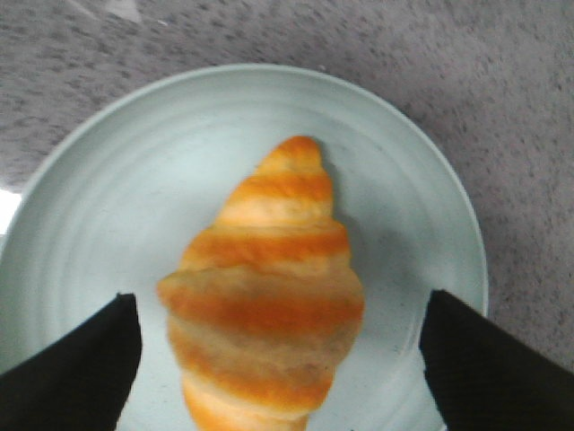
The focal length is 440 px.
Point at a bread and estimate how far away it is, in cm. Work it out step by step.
Location: (262, 296)
Edge pixels: (169, 317), (352, 269)
Span in the image = √((352 − 169)² + (317 − 269)²) = 189 px
Physical span ≈ 7.7 cm
Distance = focal length × physical span / span in the image = 440 × 7.7 / 189 = 17.9 cm
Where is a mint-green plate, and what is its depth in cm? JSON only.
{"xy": [114, 206], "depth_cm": 18.5}
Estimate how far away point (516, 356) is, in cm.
7.9
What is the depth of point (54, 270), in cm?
17.8
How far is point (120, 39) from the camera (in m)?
0.19
